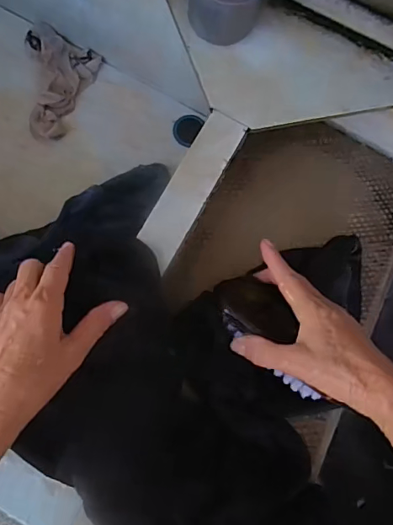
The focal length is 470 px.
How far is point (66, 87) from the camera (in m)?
0.667
